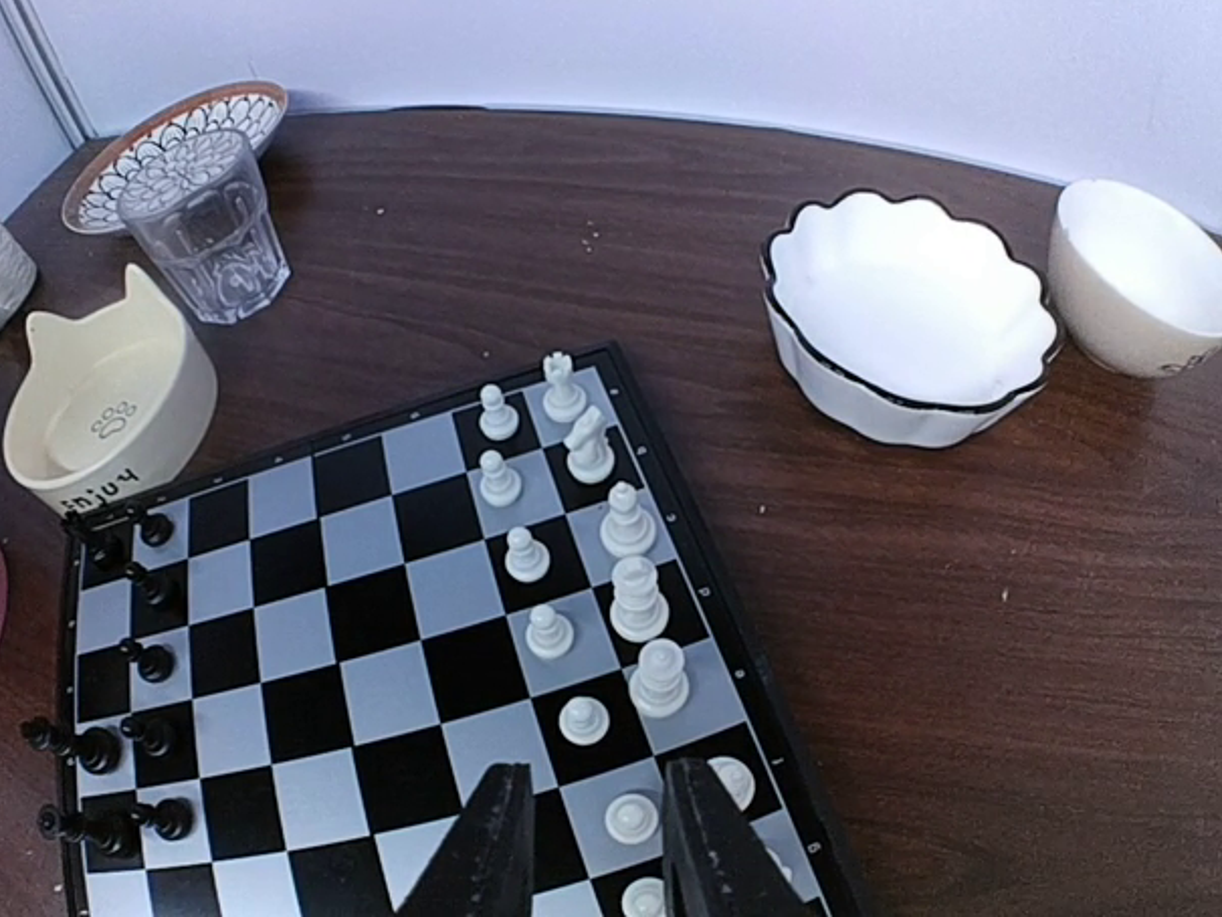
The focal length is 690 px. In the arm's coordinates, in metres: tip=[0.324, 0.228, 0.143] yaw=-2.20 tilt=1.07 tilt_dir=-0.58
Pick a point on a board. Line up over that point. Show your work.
Board: at (342, 629)
Going straight down, the gripper lands at: (637, 835)
Error right in the picture ~ -0.104 m
Error up in the picture ~ 0.071 m
Picture right, in the arm's axes = (cos(yaw), sin(yaw)) = (cos(-2.20), sin(-2.20)) = (-0.589, -0.808)
Picture up, in the arm's axes = (-sin(yaw), cos(yaw)) = (0.808, -0.589)
Move = error right * picture right + error up * picture up = -0.104 * (-0.589, -0.808) + 0.071 * (0.808, -0.589) = (0.119, 0.042) m
Goal = tip + move = (0.324, 0.228) + (0.119, 0.042) = (0.443, 0.270) m
Distance to move = sqrt(0.119**2 + 0.042**2) = 0.126 m
Lined up already (within 0.02 m)? 0.126 >= 0.02, so no
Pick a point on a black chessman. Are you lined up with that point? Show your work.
Black chessman: at (154, 659)
Going straight down, the gripper lands at: (637, 835)
Error right in the picture ~ -0.182 m
Error up in the picture ~ 0.051 m
Picture right, in the arm's axes = (cos(yaw), sin(yaw)) = (cos(-2.20), sin(-2.20)) = (-0.589, -0.808)
Picture up, in the arm's axes = (-sin(yaw), cos(yaw)) = (0.808, -0.589)
Move = error right * picture right + error up * picture up = -0.182 * (-0.589, -0.808) + 0.051 * (0.808, -0.589) = (0.148, 0.117) m
Goal = tip + move = (0.324, 0.228) + (0.148, 0.117) = (0.472, 0.345) m
Distance to move = sqrt(0.148**2 + 0.117**2) = 0.189 m
Lined up (within 0.02 m)? 0.189 >= 0.02, so no
